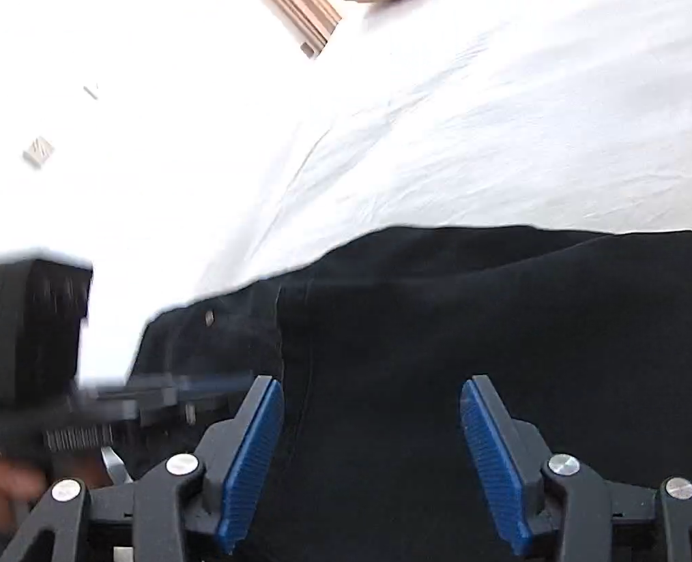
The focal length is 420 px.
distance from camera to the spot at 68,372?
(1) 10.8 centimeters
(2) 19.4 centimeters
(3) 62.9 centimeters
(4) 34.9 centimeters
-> 2
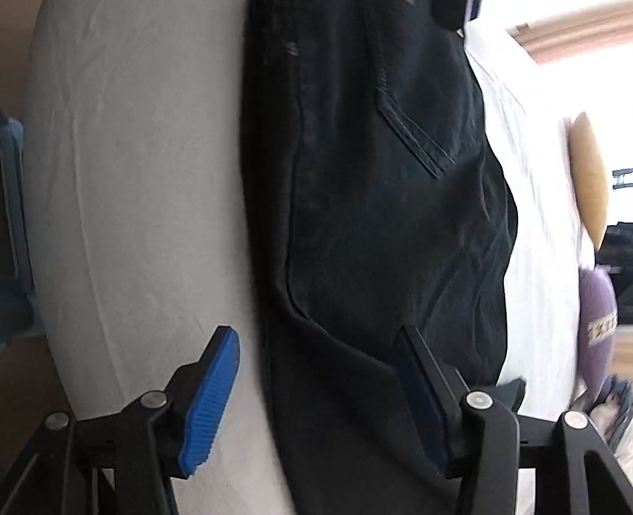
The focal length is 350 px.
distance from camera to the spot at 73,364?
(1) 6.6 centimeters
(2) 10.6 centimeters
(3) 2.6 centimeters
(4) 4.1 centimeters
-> 2
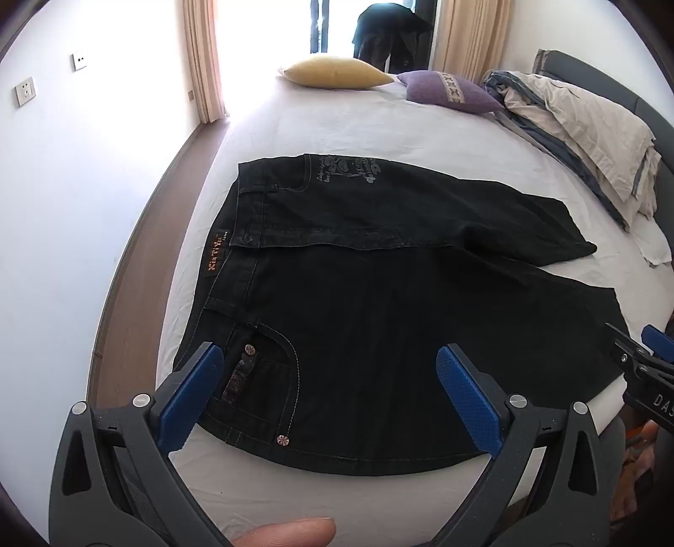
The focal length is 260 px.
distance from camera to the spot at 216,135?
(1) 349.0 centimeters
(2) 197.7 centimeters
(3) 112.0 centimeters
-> 2
